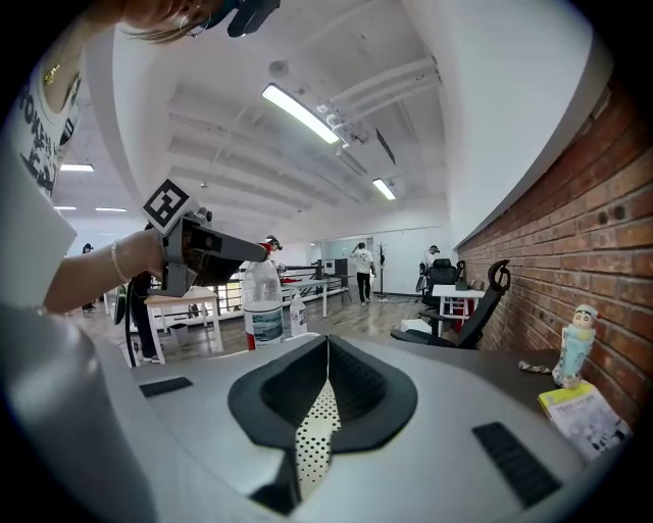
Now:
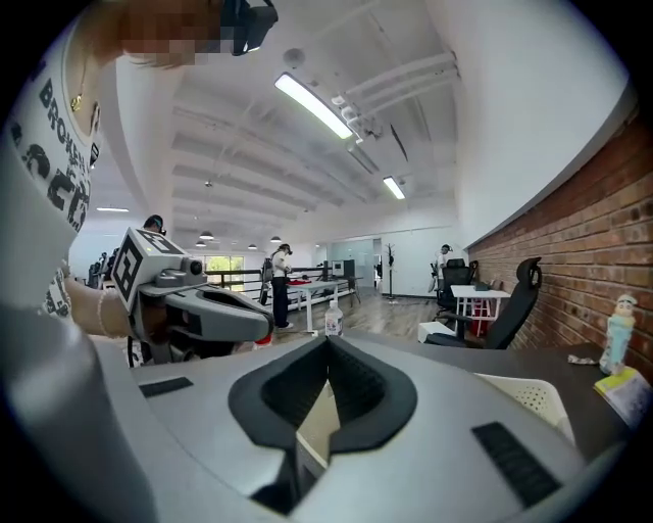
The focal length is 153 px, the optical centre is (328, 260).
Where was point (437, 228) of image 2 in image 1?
[427, 228]
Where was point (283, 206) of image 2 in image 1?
[277, 206]
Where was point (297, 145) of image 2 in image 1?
[289, 148]
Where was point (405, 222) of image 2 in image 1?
[396, 222]
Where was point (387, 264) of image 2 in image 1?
[378, 263]
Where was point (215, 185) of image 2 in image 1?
[211, 186]
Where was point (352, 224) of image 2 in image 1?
[345, 223]
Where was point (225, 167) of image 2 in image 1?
[221, 168]
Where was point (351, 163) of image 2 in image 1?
[342, 166]
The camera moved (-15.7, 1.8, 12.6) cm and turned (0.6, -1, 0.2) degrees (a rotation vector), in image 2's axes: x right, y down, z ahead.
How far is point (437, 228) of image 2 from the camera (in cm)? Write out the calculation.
In image 1: (427, 228)
Lens distortion: too large to triangulate
Estimated depth: about 394.4 cm
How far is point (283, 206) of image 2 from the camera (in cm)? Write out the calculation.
In image 1: (277, 206)
Lens distortion: small
Corrected for the turn = (277, 206) rotated by (-0.6, 1, -0.2) degrees = (280, 208)
Shift in x = 280 - 283 = -3 px, too small to triangulate
Estimated depth: about 575.4 cm
